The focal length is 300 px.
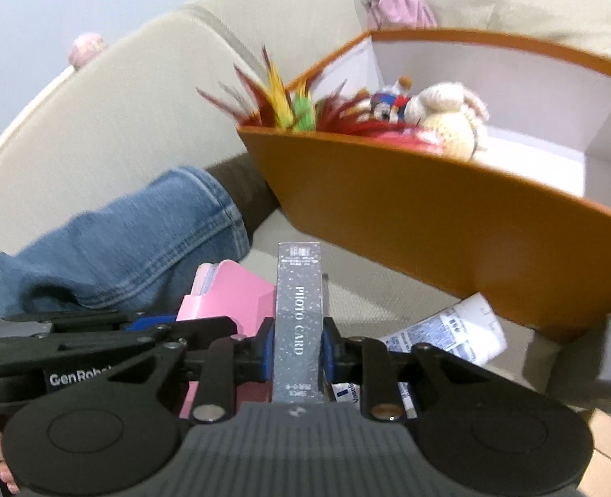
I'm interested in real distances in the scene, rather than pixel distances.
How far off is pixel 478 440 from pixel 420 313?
16.0 cm

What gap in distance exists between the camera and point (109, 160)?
11.76 inches

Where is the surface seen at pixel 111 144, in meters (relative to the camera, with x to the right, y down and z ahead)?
(-0.232, -0.127, 0.298)

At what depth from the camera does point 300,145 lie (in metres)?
0.175

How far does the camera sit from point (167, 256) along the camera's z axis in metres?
0.241

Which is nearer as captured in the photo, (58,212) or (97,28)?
(58,212)

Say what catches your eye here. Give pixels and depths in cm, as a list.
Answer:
- beige sofa (114, 141): 29.9 cm

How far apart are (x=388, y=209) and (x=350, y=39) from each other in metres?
0.421

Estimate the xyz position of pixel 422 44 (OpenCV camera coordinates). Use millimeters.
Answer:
(122, -210, 246)

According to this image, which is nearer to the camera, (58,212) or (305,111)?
(305,111)

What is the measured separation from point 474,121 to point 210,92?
12.26 inches

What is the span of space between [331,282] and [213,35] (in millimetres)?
371

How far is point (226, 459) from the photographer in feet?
0.136

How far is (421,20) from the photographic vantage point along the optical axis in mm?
362

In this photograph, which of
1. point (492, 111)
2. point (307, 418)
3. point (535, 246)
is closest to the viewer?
point (307, 418)

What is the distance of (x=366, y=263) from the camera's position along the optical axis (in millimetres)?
238

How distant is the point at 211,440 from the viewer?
46mm

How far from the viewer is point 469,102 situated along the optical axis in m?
0.215
